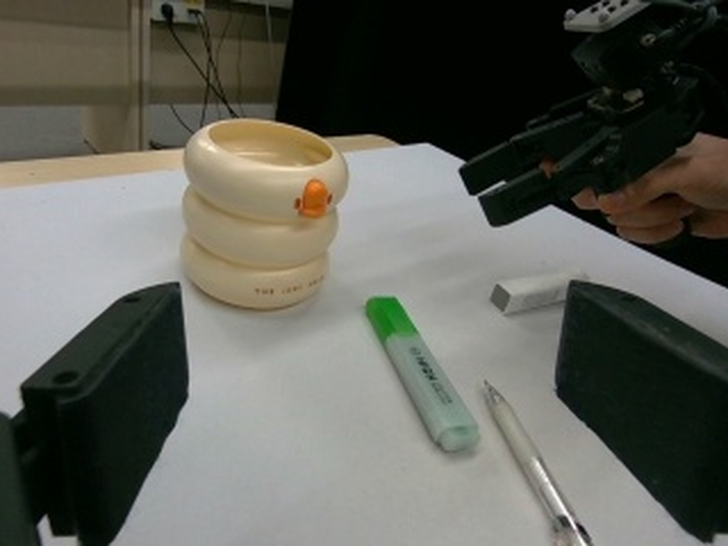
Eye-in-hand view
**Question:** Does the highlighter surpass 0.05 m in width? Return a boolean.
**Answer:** False

